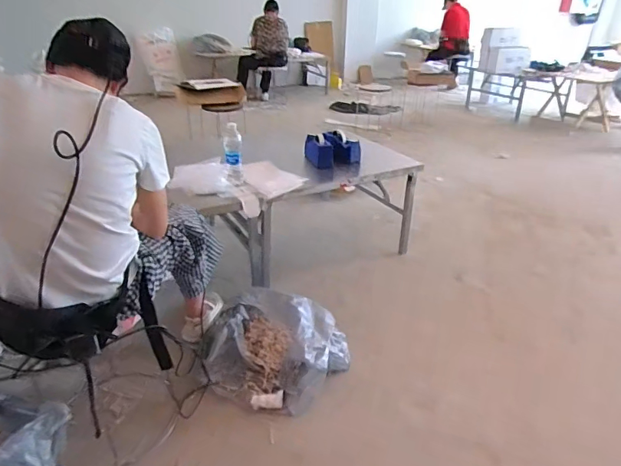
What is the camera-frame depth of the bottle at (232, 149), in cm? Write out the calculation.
Opposite edges: (231, 122), (233, 184)
Physical span parallel to the image plane ≈ 23.0 cm
Span in pixels = √((233 − 231)² + (184 − 122)²) = 62 px
Focal length ≈ 440 px
Distance = focal length × physical span / span in pixels = 440 × 23.0 / 62 = 163.2 cm
